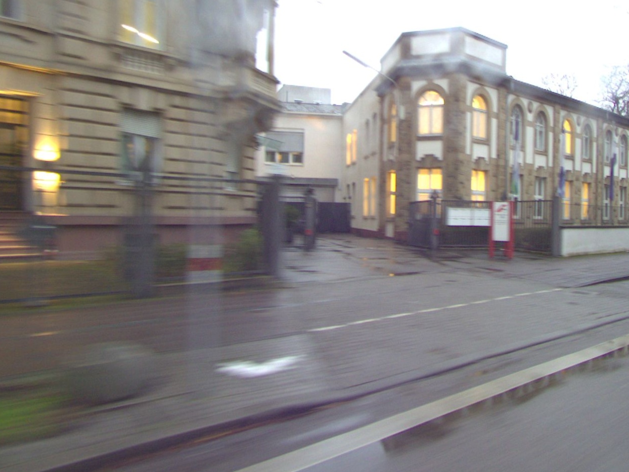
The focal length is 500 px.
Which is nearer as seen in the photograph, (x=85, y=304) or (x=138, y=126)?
(x=85, y=304)

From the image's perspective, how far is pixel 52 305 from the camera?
7.63 meters

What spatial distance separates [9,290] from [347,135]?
3073 cm

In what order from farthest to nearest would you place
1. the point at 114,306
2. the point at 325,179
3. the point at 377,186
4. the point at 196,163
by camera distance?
the point at 325,179
the point at 377,186
the point at 196,163
the point at 114,306

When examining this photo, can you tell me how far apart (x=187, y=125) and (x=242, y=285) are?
7003mm

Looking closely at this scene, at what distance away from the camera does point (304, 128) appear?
38.3 m

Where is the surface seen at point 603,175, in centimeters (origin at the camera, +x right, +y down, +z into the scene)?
(1834, -368, 3012)

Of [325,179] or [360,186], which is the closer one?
[360,186]

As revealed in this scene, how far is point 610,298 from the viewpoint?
30.3ft

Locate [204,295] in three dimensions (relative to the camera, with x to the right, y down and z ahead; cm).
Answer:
(-184, 95, 868)

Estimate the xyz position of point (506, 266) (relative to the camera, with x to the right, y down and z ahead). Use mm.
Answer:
(5264, 804, 13315)

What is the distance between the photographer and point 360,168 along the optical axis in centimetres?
3214

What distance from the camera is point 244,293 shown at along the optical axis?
9.01 metres

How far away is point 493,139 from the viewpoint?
23413mm

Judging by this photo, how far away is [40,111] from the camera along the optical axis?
1275 cm

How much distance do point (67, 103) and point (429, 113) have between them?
15235 millimetres

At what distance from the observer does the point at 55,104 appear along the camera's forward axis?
12794mm

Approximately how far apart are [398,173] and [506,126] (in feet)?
19.7

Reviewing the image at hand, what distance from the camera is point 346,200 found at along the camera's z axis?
37438 mm

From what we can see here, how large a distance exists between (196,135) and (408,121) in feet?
37.3

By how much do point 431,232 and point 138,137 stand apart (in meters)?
10.6

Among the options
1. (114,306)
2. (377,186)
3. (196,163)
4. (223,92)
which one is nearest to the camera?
(223,92)

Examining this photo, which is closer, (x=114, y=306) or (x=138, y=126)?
(x=114, y=306)
